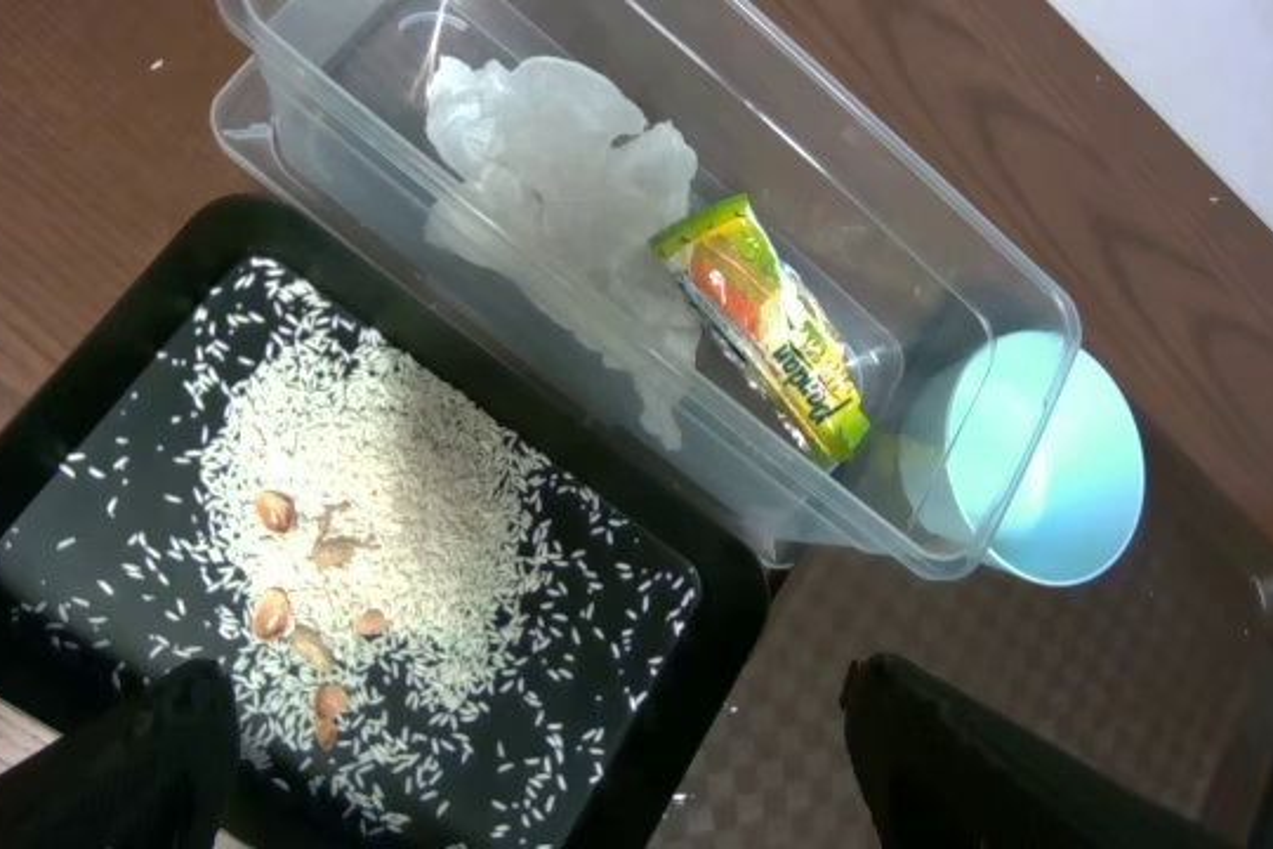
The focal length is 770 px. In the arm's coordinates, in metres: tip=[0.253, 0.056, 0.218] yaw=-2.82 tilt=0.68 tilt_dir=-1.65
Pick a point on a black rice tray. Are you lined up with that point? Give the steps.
Black rice tray: at (479, 661)
Spot straight below the gripper: (364, 593)
Error right in the image ≈ 0.048 m
Error up in the image ≈ -0.028 m
Image right, in the arm's axes = (cos(yaw), sin(yaw)) = (cos(-2.82), sin(-2.82)) = (-0.949, -0.316)
Image up, in the arm's axes = (-sin(yaw), cos(yaw)) = (0.316, -0.949)
Move = error right * image right + error up * image up = 0.048 * (-0.949, -0.316) + (-0.028) * (0.316, -0.949) = (-0.054, 0.011) m
Goal = tip + move = (0.253, 0.056) + (-0.054, 0.011) = (0.199, 0.067) m
Length of the move = sqrt((-0.054)^2 + 0.011^2) = 0.055 m
Lined up (within 0.02 m)? 0.055 >= 0.02, so no
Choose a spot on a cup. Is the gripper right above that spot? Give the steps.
Cup: at (1062, 538)
Spot straight below the gripper: (364, 593)
Error right in the image ≈ 0.331 m
Error up in the image ≈ 0.026 m
Image right, in the arm's axes = (cos(yaw), sin(yaw)) = (cos(-2.82), sin(-2.82)) = (-0.949, -0.316)
Image up, in the arm's axes = (-sin(yaw), cos(yaw)) = (0.316, -0.949)
Move = error right * image right + error up * image up = 0.331 * (-0.949, -0.316) + 0.026 * (0.316, -0.949) = (-0.306, -0.129) m
Goal = tip + move = (0.253, 0.056) + (-0.306, -0.129) = (-0.053, -0.073) m
Length of the move = sqrt((-0.306)^2 + (-0.129)^2) = 0.332 m
Lined up (within 0.02 m)? 0.332 >= 0.02, so no
